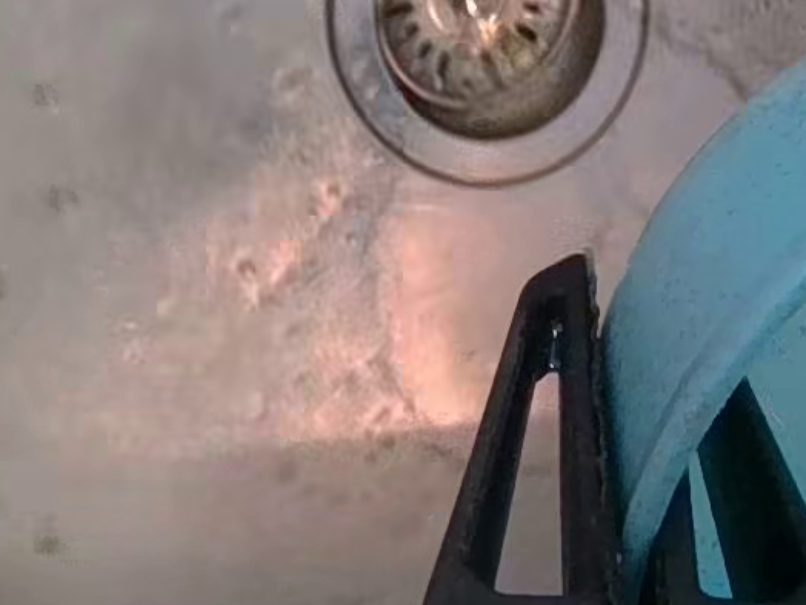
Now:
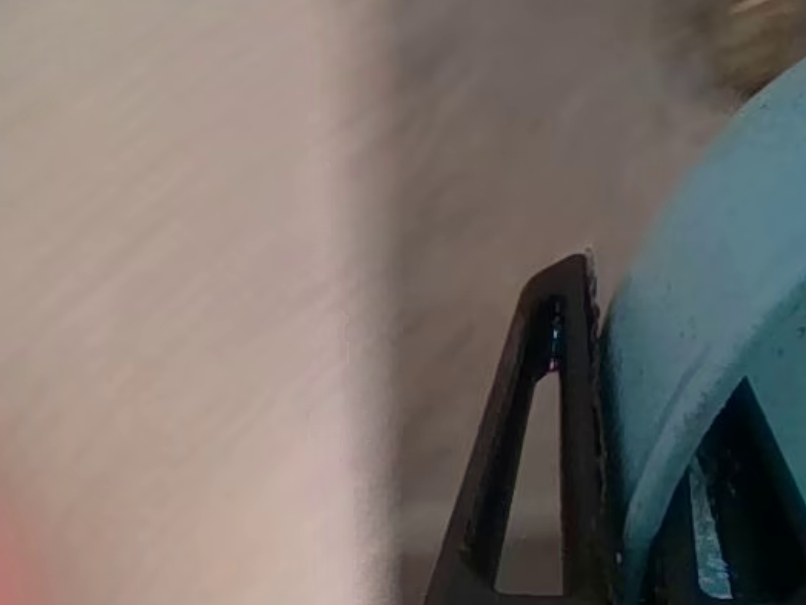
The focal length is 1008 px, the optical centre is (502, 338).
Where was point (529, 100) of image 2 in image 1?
[149, 147]
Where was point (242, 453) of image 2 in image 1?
out of view
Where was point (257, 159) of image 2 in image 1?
out of view
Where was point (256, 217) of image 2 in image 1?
out of view
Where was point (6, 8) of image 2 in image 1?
out of view
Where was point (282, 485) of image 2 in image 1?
out of view
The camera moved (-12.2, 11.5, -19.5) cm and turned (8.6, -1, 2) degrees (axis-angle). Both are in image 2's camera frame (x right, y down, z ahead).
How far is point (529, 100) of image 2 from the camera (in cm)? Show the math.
In image 1: (149, 147)
Lens distortion: small
Corrected for the turn = (149, 147) rotated by (-8.6, 1, -2) degrees = (170, 313)
Parallax in x = 170 − 529 = -359 px
Pixels from centre = 170 − 502 = -332 px
Depth = (focal length × move right − pixels from centre × move ahead) ÷ parallax = (1008 × (-12.2) − (-332) × (-19.5)) ÷ (-359) = (-12297.6 − 6474) ÷ (-359) = -18771.6 ÷ (-359) = 52.3 cm
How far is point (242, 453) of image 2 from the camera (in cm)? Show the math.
In image 1: out of view, so can't triangulate
Estimated depth ≈ 30.0 cm
